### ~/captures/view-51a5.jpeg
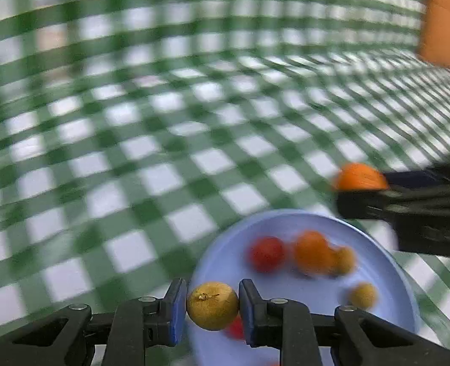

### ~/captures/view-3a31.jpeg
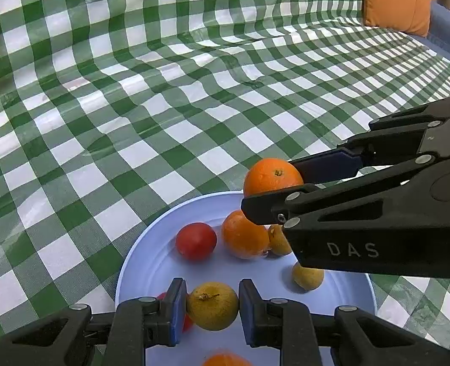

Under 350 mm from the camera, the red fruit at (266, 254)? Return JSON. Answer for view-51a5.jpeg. {"answer": true}
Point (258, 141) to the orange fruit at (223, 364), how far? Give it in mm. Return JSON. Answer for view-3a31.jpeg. {"answer_mm": 256}
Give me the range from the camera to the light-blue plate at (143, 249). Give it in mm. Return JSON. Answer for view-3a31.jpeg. {"answer_mm": 234}
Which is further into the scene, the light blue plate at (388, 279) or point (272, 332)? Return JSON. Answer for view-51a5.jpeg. {"answer": "light blue plate at (388, 279)"}
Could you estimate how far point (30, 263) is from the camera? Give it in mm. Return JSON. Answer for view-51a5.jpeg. {"answer_mm": 227}
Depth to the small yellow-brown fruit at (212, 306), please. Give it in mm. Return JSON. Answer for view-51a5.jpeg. {"answer_mm": 130}
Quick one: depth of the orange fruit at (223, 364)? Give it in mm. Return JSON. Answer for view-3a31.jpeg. {"answer_mm": 176}
